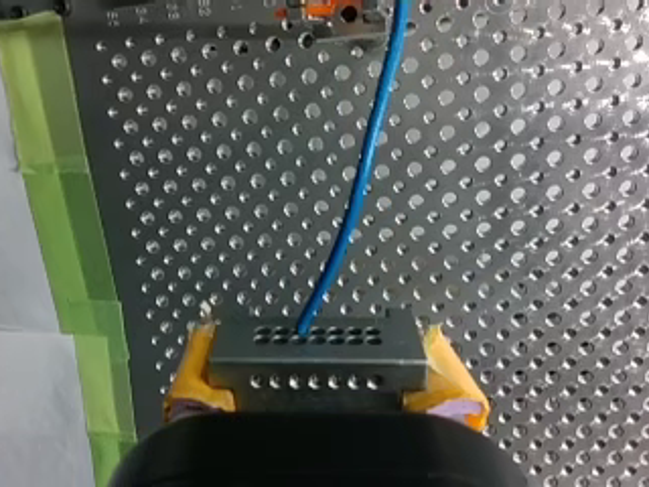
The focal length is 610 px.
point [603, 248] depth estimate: 14.7 inches
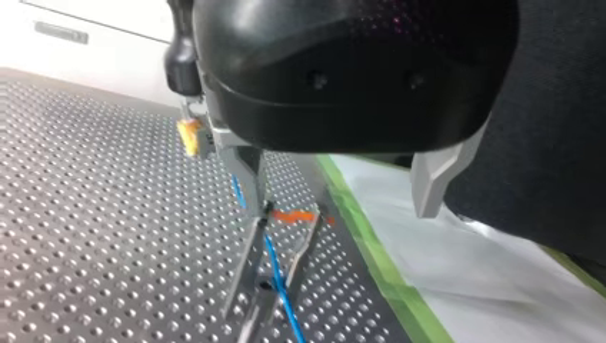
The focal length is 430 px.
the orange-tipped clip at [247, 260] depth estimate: 7.3 inches
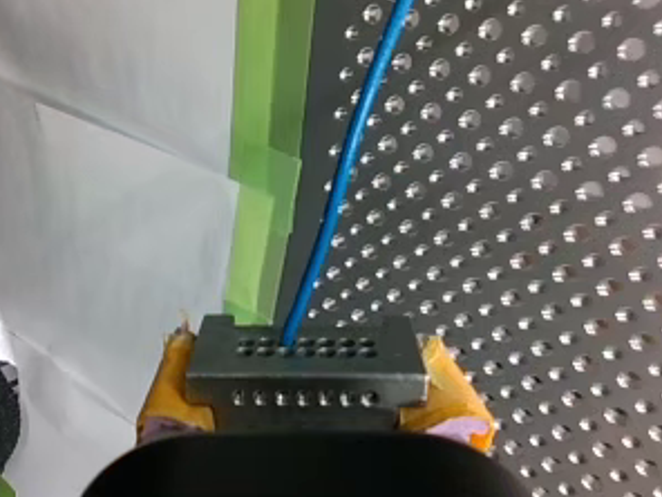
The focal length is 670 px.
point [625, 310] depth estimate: 12.3 inches
